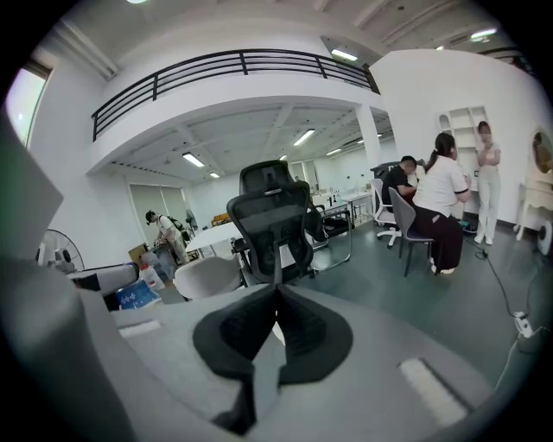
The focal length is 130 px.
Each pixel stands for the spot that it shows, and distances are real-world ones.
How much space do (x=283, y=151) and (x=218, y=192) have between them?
3.213m

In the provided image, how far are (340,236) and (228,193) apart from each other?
4652 mm

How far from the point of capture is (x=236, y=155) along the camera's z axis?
436.0 cm

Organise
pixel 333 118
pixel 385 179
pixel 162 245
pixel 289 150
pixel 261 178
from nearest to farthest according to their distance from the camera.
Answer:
pixel 261 178, pixel 385 179, pixel 162 245, pixel 333 118, pixel 289 150

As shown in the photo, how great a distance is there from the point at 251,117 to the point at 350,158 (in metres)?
4.756

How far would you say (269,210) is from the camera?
0.774 metres

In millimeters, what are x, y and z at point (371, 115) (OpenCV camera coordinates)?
(1935, -2192, 1921)

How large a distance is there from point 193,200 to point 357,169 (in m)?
7.381

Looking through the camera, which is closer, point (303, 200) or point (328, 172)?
point (303, 200)

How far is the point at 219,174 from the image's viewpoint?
498.9cm

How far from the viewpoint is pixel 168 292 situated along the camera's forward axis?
1654 millimetres

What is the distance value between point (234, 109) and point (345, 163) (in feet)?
16.487

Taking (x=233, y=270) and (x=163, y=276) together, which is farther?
(x=163, y=276)

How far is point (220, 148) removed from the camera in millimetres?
3458

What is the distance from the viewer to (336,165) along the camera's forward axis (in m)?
5.178

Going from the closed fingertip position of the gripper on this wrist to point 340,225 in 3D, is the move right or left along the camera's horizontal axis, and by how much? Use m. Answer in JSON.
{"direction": "right", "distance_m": 0.712}

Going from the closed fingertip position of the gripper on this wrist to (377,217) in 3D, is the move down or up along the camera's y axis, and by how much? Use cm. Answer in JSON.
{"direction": "up", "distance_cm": 8.4}

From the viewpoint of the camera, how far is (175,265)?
273.1 centimetres

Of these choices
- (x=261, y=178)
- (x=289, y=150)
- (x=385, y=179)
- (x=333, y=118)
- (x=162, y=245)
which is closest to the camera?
(x=261, y=178)

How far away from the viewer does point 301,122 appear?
2979 millimetres

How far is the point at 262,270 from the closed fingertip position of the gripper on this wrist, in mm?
850

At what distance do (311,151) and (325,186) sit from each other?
1572 millimetres

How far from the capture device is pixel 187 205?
5.002 m

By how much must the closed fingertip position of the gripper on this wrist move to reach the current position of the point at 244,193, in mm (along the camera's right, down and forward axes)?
(-184, -206, 624)

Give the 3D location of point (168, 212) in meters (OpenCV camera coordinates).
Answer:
(-4.033, -0.278, 3.955)

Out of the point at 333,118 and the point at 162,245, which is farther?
the point at 333,118

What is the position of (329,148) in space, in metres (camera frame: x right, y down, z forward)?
(2.194, -3.047, 4.944)
